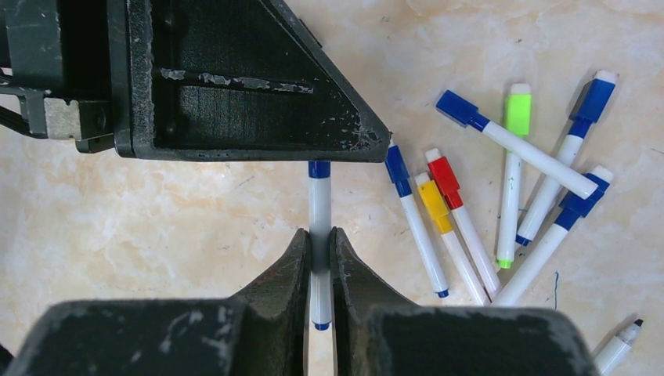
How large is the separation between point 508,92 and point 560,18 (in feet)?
0.176

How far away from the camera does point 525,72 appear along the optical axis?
211 mm

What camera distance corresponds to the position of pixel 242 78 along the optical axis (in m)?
0.104

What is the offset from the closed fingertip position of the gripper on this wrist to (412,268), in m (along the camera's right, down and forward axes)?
(0.059, 0.033, 0.084)

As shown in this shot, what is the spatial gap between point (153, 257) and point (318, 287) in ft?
0.708

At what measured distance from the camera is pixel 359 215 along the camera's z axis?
0.242 metres

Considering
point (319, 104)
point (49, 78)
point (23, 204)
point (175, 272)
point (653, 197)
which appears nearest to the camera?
point (49, 78)

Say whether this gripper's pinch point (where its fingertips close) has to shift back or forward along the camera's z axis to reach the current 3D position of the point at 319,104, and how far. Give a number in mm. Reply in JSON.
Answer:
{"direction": "back", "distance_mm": 34}

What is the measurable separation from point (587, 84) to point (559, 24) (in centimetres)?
4.2

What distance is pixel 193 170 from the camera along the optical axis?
279mm

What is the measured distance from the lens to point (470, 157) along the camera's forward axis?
8.69 inches

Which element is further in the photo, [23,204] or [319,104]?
[23,204]

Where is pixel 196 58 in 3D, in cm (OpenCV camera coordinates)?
(-4.0, -3.9, 10.0)

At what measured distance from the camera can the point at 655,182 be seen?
194mm

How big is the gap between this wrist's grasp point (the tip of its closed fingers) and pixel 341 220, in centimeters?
9.7

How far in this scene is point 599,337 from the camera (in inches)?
8.01

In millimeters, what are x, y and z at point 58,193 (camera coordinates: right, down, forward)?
(-263, 3, 320)

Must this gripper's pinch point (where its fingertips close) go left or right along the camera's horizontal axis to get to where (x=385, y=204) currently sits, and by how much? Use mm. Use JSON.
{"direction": "right", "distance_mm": 41}

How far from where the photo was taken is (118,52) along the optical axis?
8.7 cm

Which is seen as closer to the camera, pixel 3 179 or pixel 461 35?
pixel 461 35

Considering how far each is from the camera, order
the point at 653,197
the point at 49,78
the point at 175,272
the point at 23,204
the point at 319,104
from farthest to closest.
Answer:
the point at 23,204
the point at 175,272
the point at 653,197
the point at 319,104
the point at 49,78

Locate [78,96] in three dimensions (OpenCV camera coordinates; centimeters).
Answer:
(-6.5, -2.4, 8.5)

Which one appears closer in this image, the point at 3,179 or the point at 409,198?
the point at 409,198

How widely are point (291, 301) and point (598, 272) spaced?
21.5 centimetres

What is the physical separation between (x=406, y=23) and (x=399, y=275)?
0.568 feet

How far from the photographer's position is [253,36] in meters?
0.103

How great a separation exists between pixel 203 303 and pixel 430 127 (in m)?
0.215
